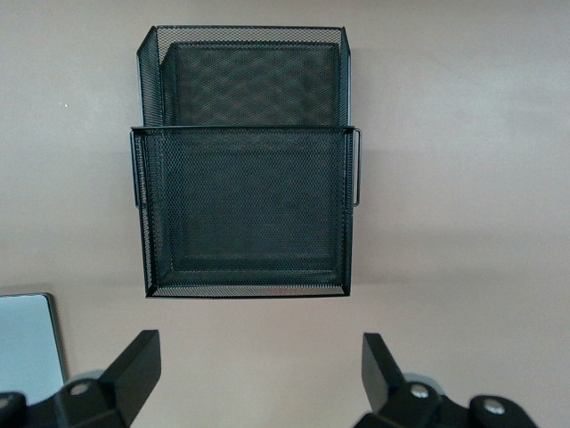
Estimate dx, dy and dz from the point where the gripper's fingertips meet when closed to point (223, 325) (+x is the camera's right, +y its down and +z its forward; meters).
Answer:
(-0.097, 0.127, 0.417)

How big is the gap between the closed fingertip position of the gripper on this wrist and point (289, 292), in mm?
258

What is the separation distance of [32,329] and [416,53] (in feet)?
2.48

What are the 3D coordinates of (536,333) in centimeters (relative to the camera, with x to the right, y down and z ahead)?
(43.3, 20.6, 59.2)

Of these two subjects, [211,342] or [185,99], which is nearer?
[185,99]

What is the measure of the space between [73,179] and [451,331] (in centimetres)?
67.1

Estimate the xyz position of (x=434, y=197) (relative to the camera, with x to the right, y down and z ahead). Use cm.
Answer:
(23.5, -2.9, 55.0)

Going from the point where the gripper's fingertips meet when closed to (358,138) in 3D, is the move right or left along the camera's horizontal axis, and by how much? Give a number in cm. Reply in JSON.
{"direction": "right", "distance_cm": 9.2}

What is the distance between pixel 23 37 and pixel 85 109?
0.416 feet

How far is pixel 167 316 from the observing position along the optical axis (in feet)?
1.89

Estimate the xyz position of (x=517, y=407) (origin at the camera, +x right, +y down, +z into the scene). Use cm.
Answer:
(6.6, 5.5, 9.8)

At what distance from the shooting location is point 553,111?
530 mm

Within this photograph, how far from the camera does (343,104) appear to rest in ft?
1.45

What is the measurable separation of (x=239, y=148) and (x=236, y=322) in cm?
28.7

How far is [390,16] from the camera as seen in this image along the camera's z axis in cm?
50.3

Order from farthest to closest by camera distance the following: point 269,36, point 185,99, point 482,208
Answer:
point 482,208, point 185,99, point 269,36

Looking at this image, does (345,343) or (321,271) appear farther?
(345,343)

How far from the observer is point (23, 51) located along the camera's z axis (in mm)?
503

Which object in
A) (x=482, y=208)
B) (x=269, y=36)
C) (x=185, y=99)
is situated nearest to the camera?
(x=269, y=36)

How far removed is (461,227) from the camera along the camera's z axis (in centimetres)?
55.9

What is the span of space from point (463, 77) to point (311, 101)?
0.770ft

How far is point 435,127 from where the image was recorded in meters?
0.53

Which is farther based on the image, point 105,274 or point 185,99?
point 105,274

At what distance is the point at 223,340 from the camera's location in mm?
585

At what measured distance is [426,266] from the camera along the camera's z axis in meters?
0.57

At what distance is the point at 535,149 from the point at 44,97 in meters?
0.76

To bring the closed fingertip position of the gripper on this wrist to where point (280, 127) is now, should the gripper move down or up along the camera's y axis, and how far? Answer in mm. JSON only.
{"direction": "up", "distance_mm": 158}
